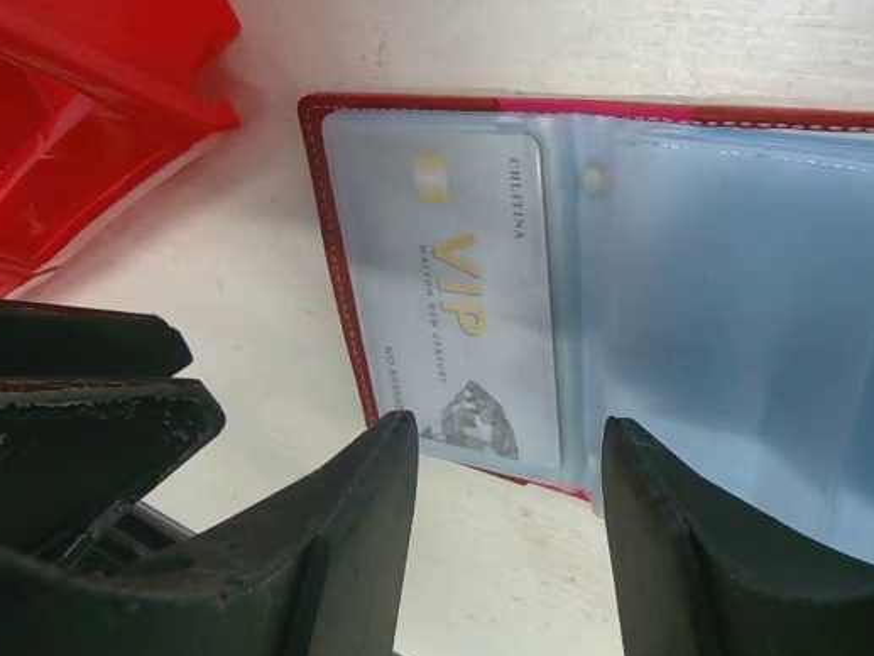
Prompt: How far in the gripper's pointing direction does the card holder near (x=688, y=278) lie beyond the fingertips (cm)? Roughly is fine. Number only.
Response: 2

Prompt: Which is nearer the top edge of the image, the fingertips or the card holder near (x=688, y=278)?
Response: the card holder near (x=688, y=278)

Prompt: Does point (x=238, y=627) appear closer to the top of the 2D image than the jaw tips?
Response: no

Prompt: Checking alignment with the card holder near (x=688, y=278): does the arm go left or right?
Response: right

